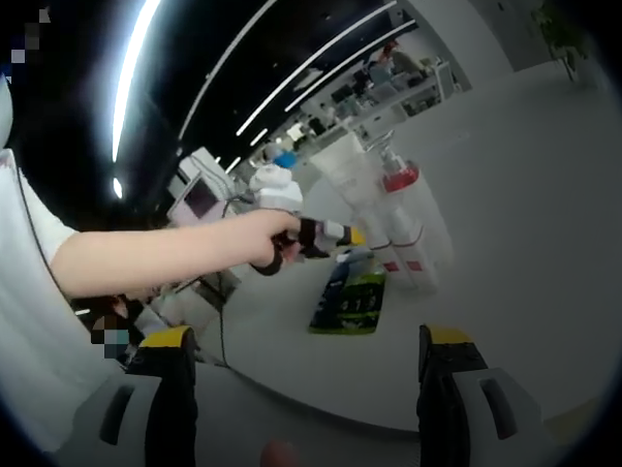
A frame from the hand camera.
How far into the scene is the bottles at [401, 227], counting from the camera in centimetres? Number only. 18.5
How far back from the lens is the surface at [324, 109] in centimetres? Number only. 437.6
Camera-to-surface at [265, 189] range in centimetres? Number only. 28.9
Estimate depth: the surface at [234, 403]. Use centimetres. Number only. 25.9
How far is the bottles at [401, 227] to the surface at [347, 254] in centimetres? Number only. 22.1
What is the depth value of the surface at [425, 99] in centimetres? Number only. 278.1
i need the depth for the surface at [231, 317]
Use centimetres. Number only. 52.9
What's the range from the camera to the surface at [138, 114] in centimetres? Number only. 48.9
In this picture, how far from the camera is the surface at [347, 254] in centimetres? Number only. 40.1
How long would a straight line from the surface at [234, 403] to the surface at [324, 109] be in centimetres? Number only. 516.6
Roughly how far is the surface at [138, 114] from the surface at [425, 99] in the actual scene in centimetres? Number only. 384.5
